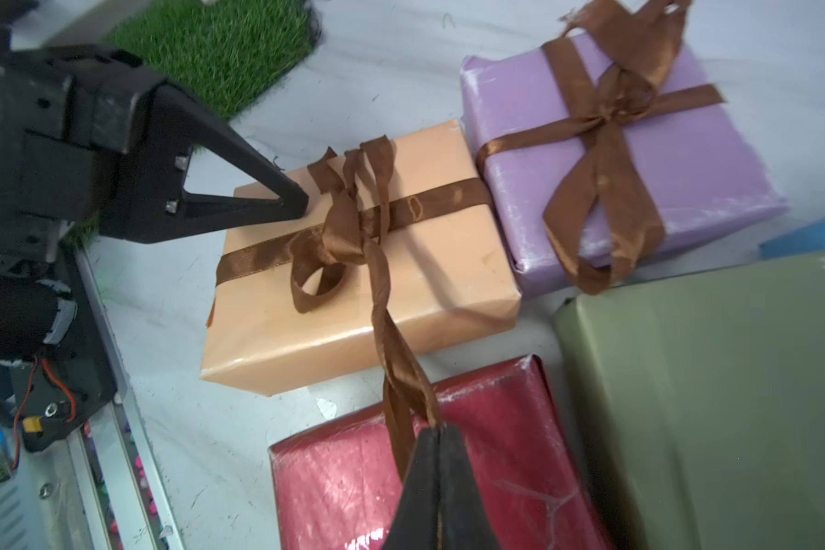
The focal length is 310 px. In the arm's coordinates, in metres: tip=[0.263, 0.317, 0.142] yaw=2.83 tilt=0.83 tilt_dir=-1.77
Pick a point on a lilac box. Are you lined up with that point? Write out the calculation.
Lilac box: pixel (692, 156)
Going straight down, the gripper lands at: (450, 428)
Error right in the image ≈ 0.127 m
Error up in the image ≈ 0.123 m
Image right, in the arm's axes = (cos(yaw), sin(yaw)) = (cos(2.83), sin(2.83)) = (-0.952, 0.307)
Image up, in the arm's axes = (-sin(yaw), cos(yaw)) = (-0.307, -0.952)
Move = error right × image right + error up × image up = 0.127 × (-0.952, 0.307) + 0.123 × (-0.307, -0.952) = (-0.159, -0.078) m
Goal = tip + move = (0.263, 0.317) + (-0.159, -0.078) = (0.104, 0.239) m
Distance to move = √((-0.159)² + (-0.078)²) = 0.177 m
Lined up (within 0.02 m)? 0.177 ≥ 0.02, so no
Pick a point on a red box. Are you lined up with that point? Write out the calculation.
Red box: pixel (501, 466)
Going straight down, the gripper lands at: (450, 428)
Error right in the image ≈ 0.022 m
Error up in the image ≈ -0.014 m
Image right, in the arm's axes = (cos(yaw), sin(yaw)) = (cos(2.83), sin(2.83)) = (-0.952, 0.307)
Image up, in the arm's axes = (-sin(yaw), cos(yaw)) = (-0.307, -0.952)
Move = error right × image right + error up × image up = 0.022 × (-0.952, 0.307) + (-0.014) × (-0.307, -0.952) = (-0.017, 0.020) m
Goal = tip + move = (0.263, 0.317) + (-0.017, 0.020) = (0.246, 0.337) m
Distance to move = √((-0.017)² + 0.020²) = 0.026 m
Lined up (within 0.02 m)? 0.026 ≥ 0.02, so no
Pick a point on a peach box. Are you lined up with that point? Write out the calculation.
Peach box: pixel (444, 285)
Going straight down, the gripper lands at: (450, 428)
Error right in the image ≈ -0.002 m
Error up in the image ≈ 0.062 m
Image right, in the arm's axes = (cos(yaw), sin(yaw)) = (cos(2.83), sin(2.83)) = (-0.952, 0.307)
Image up, in the arm's axes = (-sin(yaw), cos(yaw)) = (-0.307, -0.952)
Move = error right × image right + error up × image up = -0.002 × (-0.952, 0.307) + 0.062 × (-0.307, -0.952) = (-0.017, -0.060) m
Goal = tip + move = (0.263, 0.317) + (-0.017, -0.060) = (0.246, 0.257) m
Distance to move = √((-0.017)² + (-0.060)²) = 0.062 m
Lined up (within 0.02 m)? 0.062 ≥ 0.02, so no
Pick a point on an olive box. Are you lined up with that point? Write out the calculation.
Olive box: pixel (716, 380)
Going straight down, the gripper lands at: (450, 428)
Error right in the image ≈ 0.123 m
Error up in the image ≈ 0.021 m
Image right, in the arm's axes = (cos(yaw), sin(yaw)) = (cos(2.83), sin(2.83)) = (-0.952, 0.307)
Image up, in the arm's axes = (-sin(yaw), cos(yaw)) = (-0.307, -0.952)
Move = error right × image right + error up × image up = 0.123 × (-0.952, 0.307) + 0.021 × (-0.307, -0.952) = (-0.124, 0.018) m
Goal = tip + move = (0.263, 0.317) + (-0.124, 0.018) = (0.139, 0.335) m
Distance to move = √((-0.124)² + 0.018²) = 0.125 m
Lined up (within 0.02 m)? 0.125 ≥ 0.02, so no
